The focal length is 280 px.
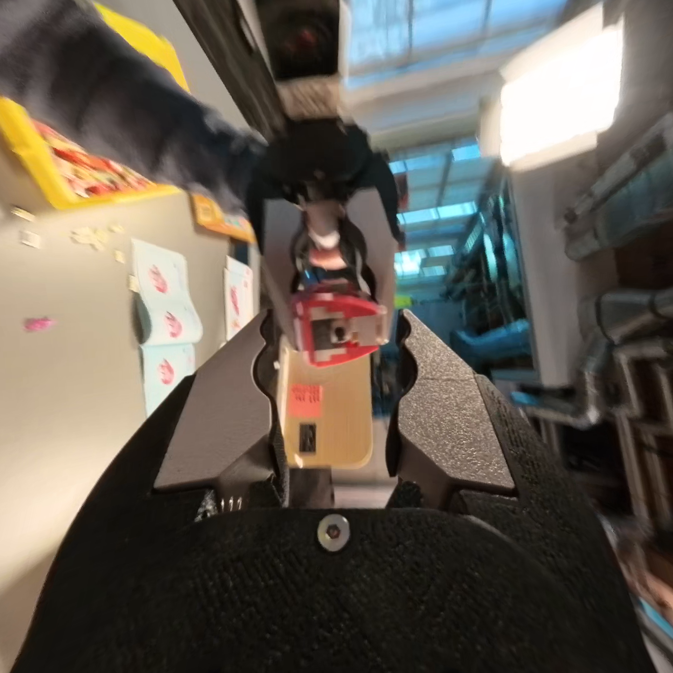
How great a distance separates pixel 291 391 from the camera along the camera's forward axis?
2.331 ft

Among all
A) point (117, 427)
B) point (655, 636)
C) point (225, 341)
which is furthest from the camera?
point (655, 636)

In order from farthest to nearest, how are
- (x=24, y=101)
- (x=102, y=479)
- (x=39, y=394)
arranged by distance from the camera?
(x=39, y=394), (x=24, y=101), (x=102, y=479)

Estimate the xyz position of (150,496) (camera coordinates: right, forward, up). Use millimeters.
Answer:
(-39, 60, -34)

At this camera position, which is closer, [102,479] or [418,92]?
[102,479]

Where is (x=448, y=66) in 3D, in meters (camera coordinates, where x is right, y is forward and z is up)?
(1.168, 2.935, 2.804)

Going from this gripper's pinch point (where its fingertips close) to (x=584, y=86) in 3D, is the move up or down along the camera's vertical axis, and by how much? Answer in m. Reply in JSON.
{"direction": "up", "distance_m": 0.662}

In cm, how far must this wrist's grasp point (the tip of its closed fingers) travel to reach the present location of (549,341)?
322.3

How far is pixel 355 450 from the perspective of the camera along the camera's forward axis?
2.218 feet

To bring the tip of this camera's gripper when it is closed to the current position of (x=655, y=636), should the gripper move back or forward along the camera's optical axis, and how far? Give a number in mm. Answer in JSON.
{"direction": "forward", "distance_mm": 1745}

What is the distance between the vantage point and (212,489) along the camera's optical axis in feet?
0.202

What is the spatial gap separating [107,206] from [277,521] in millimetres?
609

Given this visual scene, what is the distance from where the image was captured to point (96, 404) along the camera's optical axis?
1.418 feet

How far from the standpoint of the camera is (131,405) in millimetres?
488

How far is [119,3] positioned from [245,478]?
2.870 feet

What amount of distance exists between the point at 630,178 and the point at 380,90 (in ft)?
8.282

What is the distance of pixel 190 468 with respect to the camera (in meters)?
0.064

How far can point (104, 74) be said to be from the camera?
0.229m

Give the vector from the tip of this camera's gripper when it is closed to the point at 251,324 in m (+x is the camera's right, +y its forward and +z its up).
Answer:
(-0.035, -0.034, -0.008)

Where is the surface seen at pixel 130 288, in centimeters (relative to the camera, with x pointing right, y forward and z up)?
(-36.1, 49.6, 8.4)

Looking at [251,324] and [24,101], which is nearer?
[251,324]

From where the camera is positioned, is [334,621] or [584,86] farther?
[584,86]

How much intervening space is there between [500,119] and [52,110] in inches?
45.84

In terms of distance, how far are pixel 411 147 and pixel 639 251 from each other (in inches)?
102.33

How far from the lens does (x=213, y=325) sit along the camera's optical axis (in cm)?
71.9

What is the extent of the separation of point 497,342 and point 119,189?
16.626 feet

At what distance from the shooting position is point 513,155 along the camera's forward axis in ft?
3.011
